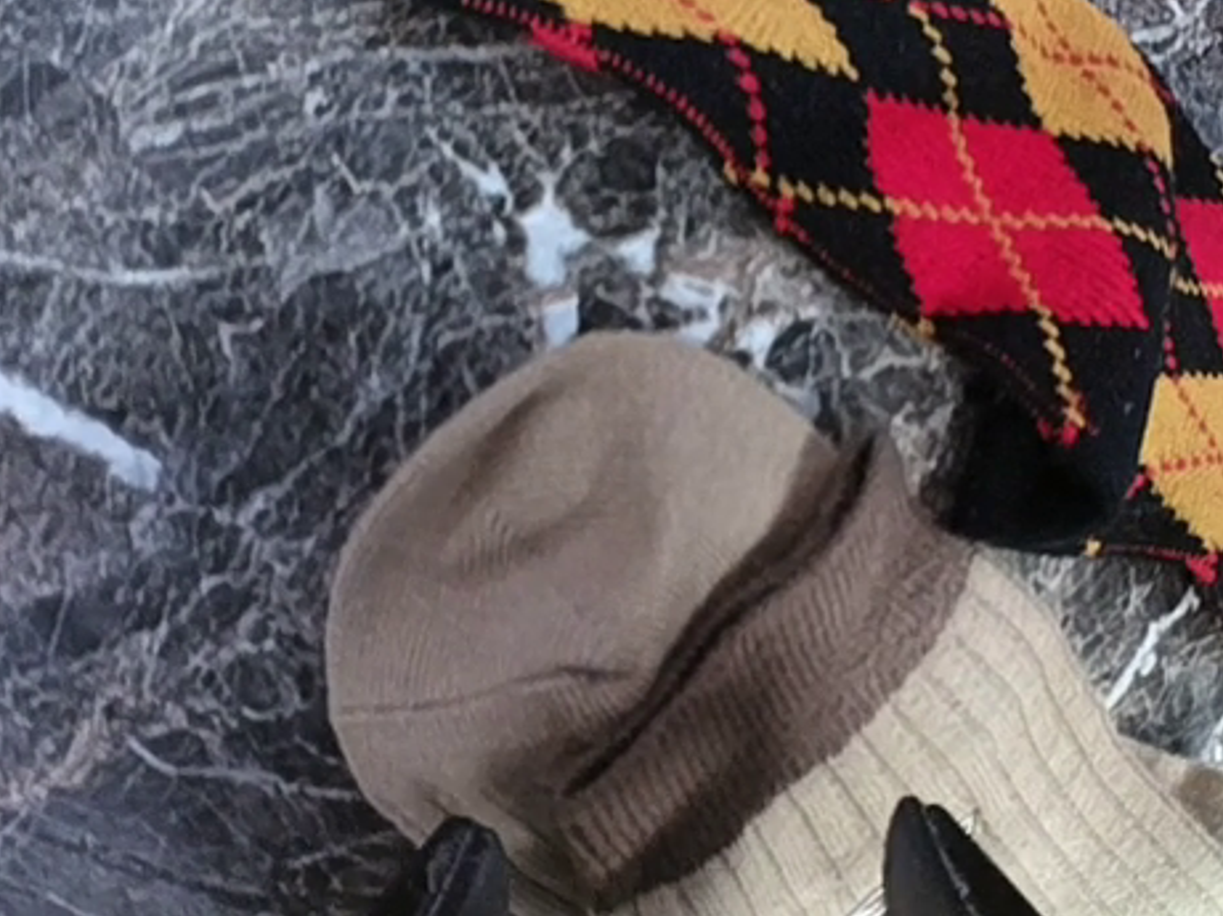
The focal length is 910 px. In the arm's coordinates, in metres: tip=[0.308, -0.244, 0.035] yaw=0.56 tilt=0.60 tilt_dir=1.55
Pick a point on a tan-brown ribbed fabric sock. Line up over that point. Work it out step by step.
Tan-brown ribbed fabric sock: pixel (648, 633)
Going straight down, the gripper lands at: (664, 819)
Offset right in the image ~ 0.000 m
Offset up in the image ~ 0.022 m
Image right, in the arm's axes = (cos(yaw), sin(yaw)) = (cos(0.56), sin(0.56)) = (0.847, 0.531)
Image up, in the arm's axes = (-sin(yaw), cos(yaw)) = (-0.531, 0.847)
Move = offset right * image right + offset up * image up = 0.000 * (0.847, 0.531) + 0.022 * (-0.531, 0.847) = (-0.012, 0.019) m
Target = tip + move = (0.308, -0.244) + (-0.012, 0.019) = (0.296, -0.225) m
Length of the move = sqrt((-0.012)**2 + 0.019**2) = 0.022 m
Lined up already (within 0.02 m)? 0.022 >= 0.02, so no
